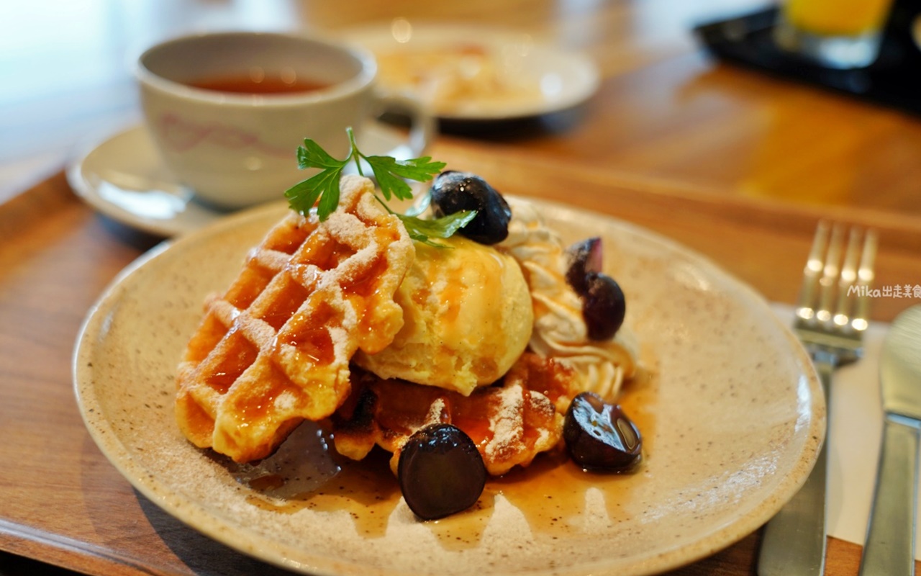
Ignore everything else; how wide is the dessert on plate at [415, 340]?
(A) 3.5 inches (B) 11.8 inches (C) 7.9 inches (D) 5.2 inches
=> (D)
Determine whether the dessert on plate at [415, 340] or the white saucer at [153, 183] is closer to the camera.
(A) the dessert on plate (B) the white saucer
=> (A)
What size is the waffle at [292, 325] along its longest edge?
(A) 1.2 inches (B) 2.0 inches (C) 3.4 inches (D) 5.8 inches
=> (C)
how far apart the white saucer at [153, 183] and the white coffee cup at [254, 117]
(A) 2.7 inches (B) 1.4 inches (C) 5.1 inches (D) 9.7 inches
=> (A)
